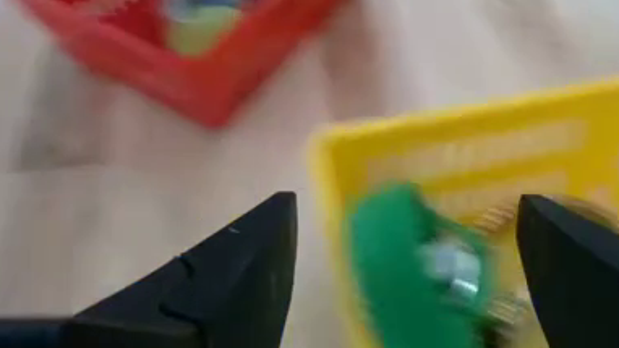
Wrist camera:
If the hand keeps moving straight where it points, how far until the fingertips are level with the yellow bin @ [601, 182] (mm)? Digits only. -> 82
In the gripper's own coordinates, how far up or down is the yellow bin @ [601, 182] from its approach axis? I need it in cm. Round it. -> down: 3
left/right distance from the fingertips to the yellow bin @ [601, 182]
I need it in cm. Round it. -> right: 8
